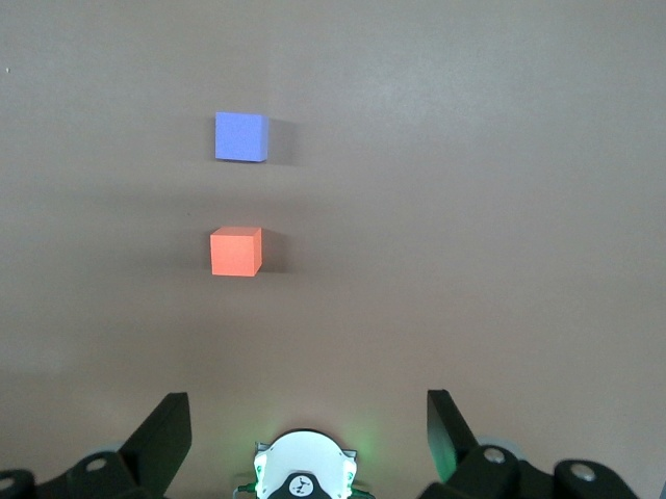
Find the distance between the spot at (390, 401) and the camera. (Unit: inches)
28.1 inches from the camera.
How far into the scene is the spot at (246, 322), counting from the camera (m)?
Roughly 0.675 metres from the viewpoint.
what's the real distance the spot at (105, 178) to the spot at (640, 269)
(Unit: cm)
About 84.8 centimetres, straight-line.
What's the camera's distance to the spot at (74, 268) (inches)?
That's 25.6 inches.
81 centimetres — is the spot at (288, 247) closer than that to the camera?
yes
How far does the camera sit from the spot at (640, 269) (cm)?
63.6 centimetres, roughly.
